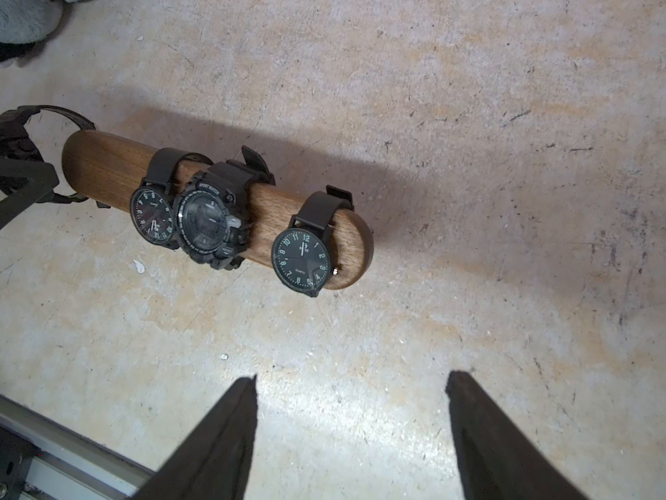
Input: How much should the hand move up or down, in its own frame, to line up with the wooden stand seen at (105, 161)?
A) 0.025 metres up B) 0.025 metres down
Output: A
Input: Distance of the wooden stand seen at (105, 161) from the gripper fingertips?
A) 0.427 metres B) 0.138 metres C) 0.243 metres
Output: C
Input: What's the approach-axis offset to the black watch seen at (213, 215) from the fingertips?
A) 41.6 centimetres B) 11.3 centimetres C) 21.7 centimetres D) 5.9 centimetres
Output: B
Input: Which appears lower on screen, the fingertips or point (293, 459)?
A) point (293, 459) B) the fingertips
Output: A
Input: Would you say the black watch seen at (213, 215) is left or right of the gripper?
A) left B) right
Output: A
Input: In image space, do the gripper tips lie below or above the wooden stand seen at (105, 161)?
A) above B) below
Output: B
